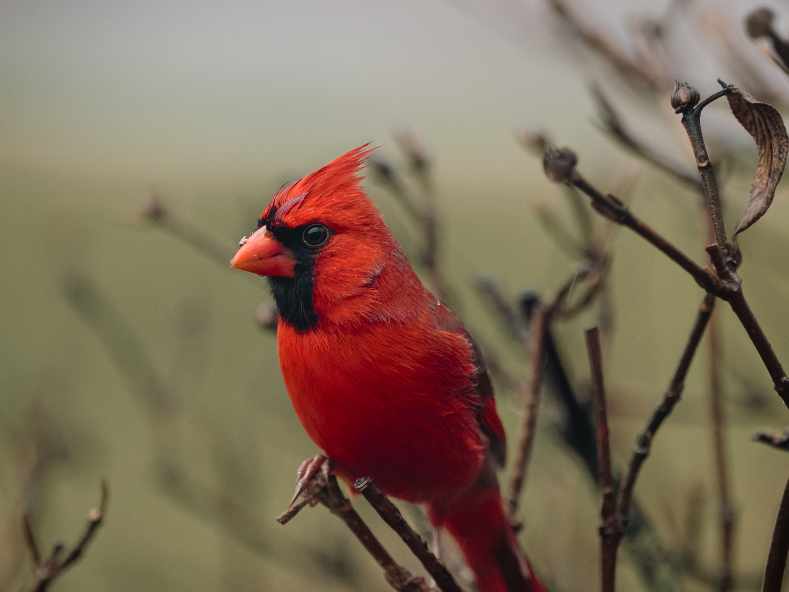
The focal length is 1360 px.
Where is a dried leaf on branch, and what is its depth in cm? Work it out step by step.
Pixel: (766, 146)
Edges: (756, 100), (760, 218)
Size in the image = sqrt((760 - 756)^2 + (218 - 100)^2) = 118 px
Actual size: about 3.9 cm
Depth = focal length * actual size / size in the image = 1360 * 3.9 / 118 = 44.9 cm
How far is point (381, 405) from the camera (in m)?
0.562
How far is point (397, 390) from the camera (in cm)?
56.4
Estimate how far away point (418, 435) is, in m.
0.578
